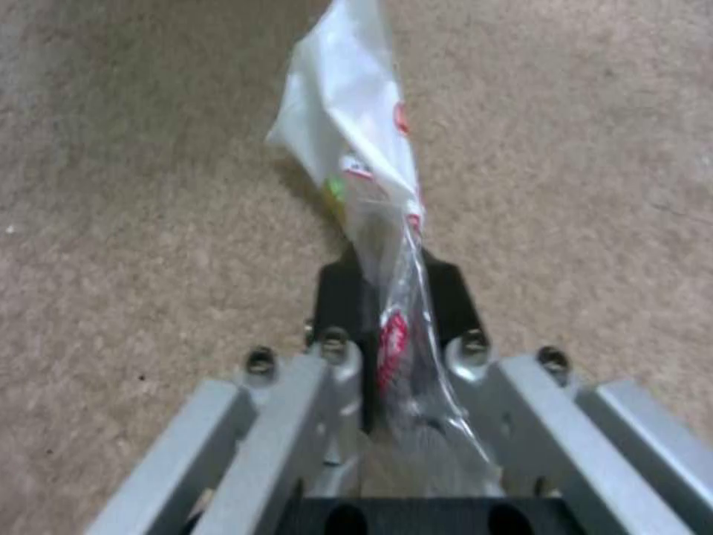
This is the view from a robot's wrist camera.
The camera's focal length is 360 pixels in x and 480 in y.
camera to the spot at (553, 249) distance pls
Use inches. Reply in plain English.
The distance between the lens and the spot at (553, 249) is 6 in.

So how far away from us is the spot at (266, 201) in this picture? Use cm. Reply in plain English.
Seen from the camera, the spot at (266, 201) lies at a depth of 15 cm.

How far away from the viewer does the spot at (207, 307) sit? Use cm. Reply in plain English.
The depth of the spot at (207, 307) is 13 cm.

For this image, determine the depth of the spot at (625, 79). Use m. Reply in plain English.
The range from the camera to the spot at (625, 79) is 0.21 m.

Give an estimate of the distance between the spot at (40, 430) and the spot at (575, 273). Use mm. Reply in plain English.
The 3D distance between the spot at (40, 430) and the spot at (575, 273) comes to 189 mm.

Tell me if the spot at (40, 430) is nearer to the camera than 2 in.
No.

